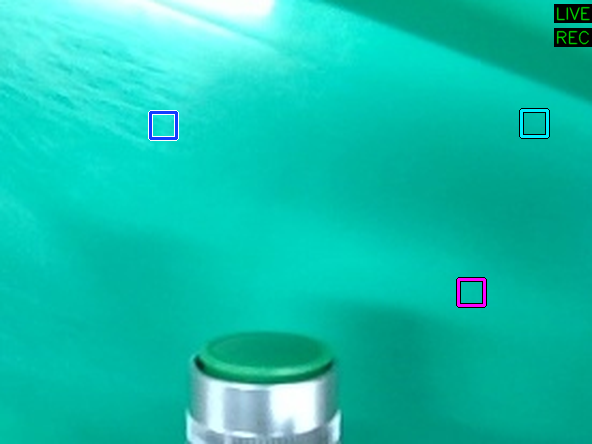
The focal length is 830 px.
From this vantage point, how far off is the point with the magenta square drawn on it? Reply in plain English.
The point with the magenta square drawn on it lies at roughly 20.6 centimeters from the camera.
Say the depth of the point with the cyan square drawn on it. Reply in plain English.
The range from the camera to the point with the cyan square drawn on it is 19.6 centimeters.
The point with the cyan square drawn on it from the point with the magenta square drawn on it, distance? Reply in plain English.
The straight-line distance between the point with the cyan square drawn on it and the point with the magenta square drawn on it is 4.4 centimeters.
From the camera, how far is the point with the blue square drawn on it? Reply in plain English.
From the lens, the point with the blue square drawn on it is about 20.4 centimeters away.
